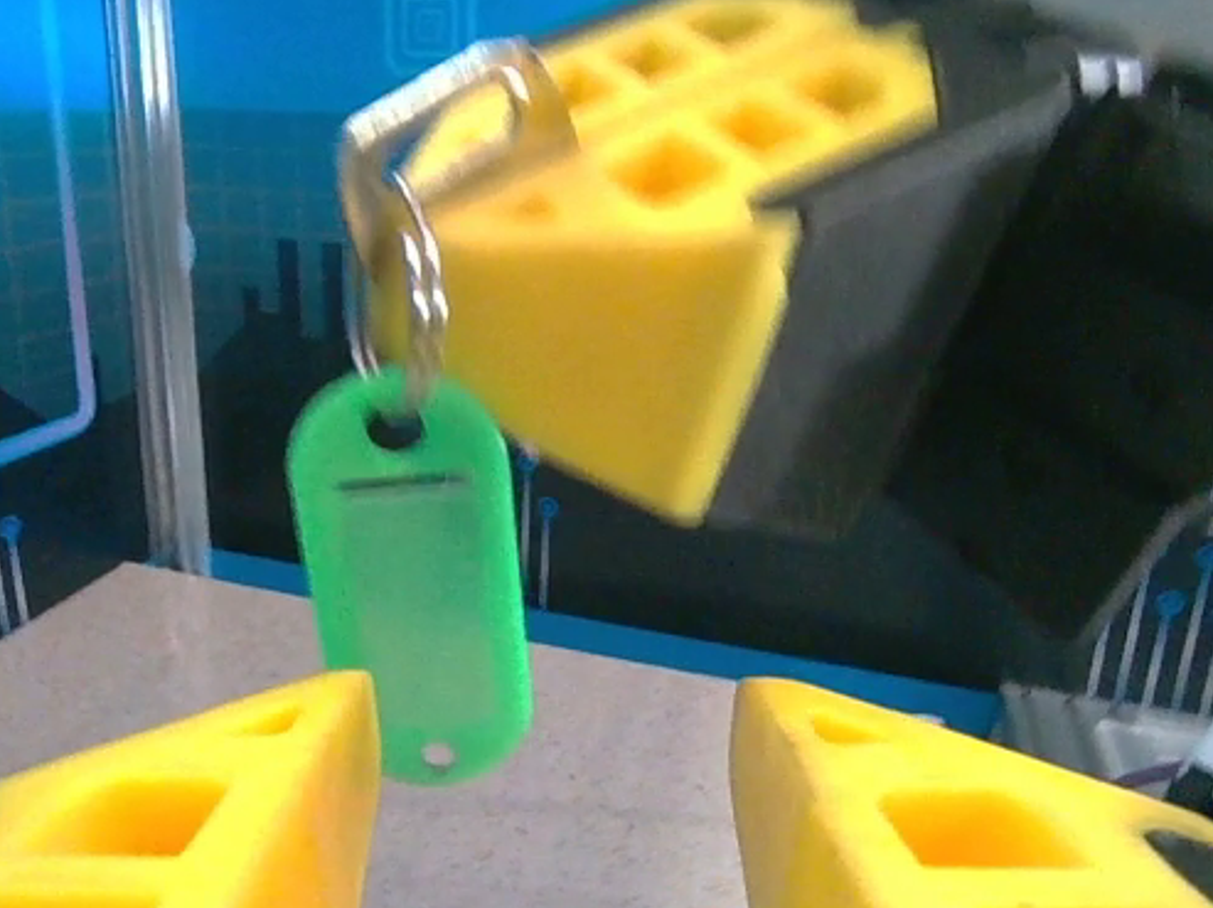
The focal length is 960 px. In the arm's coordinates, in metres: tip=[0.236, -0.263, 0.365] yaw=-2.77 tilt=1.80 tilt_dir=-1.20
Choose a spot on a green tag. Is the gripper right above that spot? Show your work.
Green tag: at (404, 508)
Where the gripper would land: (551, 729)
Offset right in the image: about -0.015 m
Offset up in the image: about 0.006 m
Image right, in the arm's axes = (cos(yaw), sin(yaw)) = (cos(-2.77), sin(-2.77)) = (-0.932, -0.363)
Image up, in the arm's axes = (-sin(yaw), cos(yaw)) = (0.363, -0.932)
Move = offset right * image right + offset up * image up = -0.015 * (-0.932, -0.363) + 0.006 * (0.363, -0.932) = (0.016, 0.000) m
Goal = tip + move = (0.236, -0.263) + (0.016, 0.000) = (0.252, -0.263) m
Distance to move = sqrt(0.016^2 + 0.000^2) = 0.016 m
Lined up (within 0.02 m)? 0.016 < 0.02, so yes
